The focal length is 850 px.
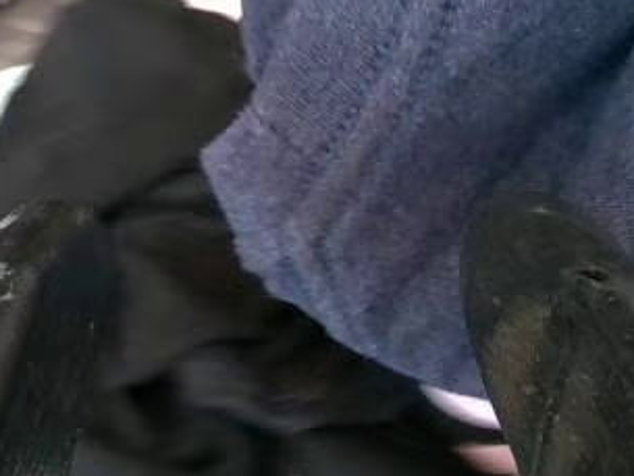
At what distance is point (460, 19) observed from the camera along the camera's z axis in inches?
4.40

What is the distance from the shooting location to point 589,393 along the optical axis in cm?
7.6

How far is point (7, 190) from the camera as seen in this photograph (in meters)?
0.234

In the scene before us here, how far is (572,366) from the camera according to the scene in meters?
0.079

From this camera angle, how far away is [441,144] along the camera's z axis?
116 mm

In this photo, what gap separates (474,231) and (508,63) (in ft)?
0.084

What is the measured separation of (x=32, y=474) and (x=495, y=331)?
5.1 cm

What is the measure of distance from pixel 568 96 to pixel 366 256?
35 millimetres

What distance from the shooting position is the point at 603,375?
73 mm

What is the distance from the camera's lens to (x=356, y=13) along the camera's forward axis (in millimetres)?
117

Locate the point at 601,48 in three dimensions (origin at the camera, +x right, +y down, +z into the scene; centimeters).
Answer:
(3.8, -2.5, 11.6)

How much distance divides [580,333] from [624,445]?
0.034 feet

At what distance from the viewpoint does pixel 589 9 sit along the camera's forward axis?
113mm

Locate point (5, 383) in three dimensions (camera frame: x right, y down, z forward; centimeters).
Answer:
(-2.4, 1.1, 6.4)

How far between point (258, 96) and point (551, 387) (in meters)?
0.064

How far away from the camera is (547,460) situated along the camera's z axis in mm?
87

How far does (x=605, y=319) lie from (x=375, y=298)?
0.159 ft

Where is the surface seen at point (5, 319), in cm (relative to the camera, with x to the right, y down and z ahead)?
(-2.6, 0.7, 6.9)

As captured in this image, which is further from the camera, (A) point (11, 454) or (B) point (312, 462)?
(B) point (312, 462)
